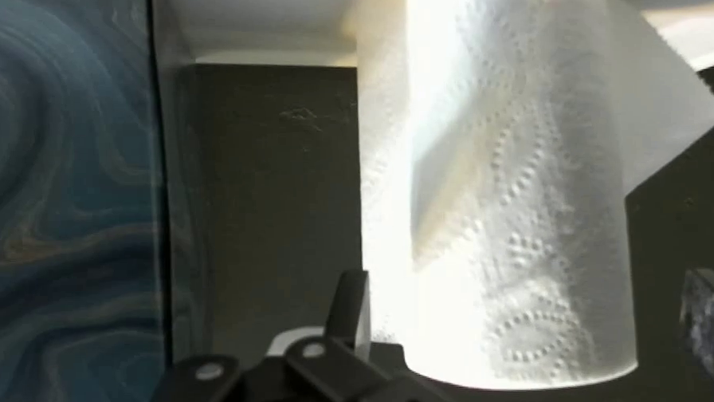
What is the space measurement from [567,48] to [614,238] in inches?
1.98

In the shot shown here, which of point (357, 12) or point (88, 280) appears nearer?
point (88, 280)

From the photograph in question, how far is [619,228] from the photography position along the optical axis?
14.8 centimetres

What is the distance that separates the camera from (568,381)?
14.1 cm

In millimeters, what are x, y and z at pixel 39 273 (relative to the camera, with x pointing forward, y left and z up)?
(145, 73, -17)

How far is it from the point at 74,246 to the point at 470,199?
0.095 meters

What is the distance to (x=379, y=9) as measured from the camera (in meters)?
0.182

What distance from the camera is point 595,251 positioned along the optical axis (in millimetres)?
142

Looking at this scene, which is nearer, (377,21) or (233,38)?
(377,21)

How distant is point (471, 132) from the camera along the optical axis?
0.143 metres

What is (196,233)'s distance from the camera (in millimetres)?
207

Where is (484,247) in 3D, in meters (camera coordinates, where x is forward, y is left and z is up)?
(0.142, -0.032, -0.012)

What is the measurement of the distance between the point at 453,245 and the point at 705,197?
0.254 metres

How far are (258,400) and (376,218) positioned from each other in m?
0.089

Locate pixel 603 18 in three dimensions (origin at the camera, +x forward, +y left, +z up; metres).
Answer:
(0.150, -0.065, 0.048)

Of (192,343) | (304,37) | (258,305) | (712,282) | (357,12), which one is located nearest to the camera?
(712,282)

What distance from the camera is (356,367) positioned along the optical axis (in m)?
0.106

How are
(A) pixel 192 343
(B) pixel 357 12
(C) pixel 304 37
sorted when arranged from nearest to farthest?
1. (A) pixel 192 343
2. (B) pixel 357 12
3. (C) pixel 304 37

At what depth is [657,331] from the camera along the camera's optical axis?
1.081 ft

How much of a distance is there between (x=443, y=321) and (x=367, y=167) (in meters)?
0.067

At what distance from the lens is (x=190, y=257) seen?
0.183 metres

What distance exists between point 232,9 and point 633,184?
0.461 ft

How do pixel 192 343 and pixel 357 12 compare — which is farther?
pixel 357 12
